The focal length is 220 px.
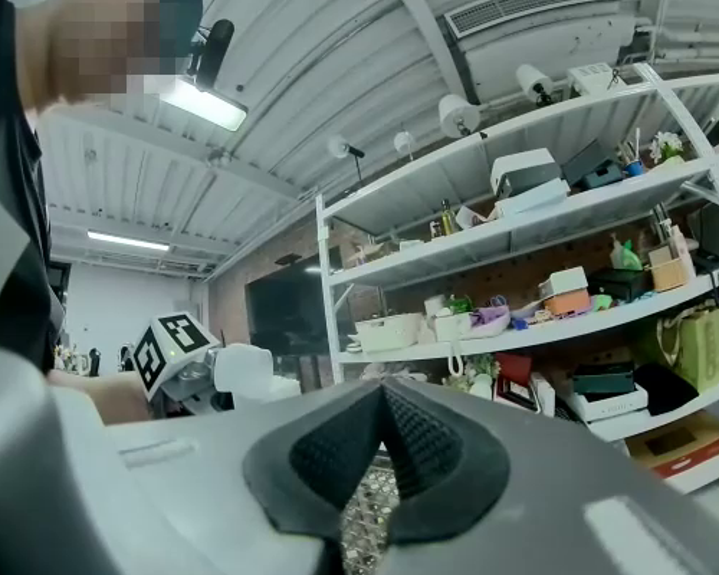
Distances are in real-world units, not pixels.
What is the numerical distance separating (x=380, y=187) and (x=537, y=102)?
0.929 meters

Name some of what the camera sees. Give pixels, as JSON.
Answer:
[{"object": "container", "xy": [249, 371]}]

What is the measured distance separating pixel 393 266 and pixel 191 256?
420.7 cm

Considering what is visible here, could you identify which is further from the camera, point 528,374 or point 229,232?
point 229,232

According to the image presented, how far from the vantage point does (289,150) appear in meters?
1.832

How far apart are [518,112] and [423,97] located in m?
0.765

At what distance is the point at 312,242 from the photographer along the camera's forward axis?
7.509 ft

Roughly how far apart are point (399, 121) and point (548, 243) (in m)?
1.587

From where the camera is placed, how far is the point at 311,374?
5.898 feet

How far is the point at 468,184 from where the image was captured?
1.049 metres

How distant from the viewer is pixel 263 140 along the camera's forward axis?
1662mm

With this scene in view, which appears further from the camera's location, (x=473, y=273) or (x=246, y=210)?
(x=246, y=210)

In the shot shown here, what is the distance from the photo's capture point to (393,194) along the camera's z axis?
3.593 ft

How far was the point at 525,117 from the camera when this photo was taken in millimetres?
571

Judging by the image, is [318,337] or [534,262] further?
[318,337]

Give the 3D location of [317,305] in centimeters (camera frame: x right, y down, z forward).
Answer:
(-28.1, 12.0, 144.1)

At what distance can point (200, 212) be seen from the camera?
8.255 feet

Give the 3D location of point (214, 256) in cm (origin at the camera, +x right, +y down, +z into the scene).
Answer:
(-286.7, -56.6, 393.0)
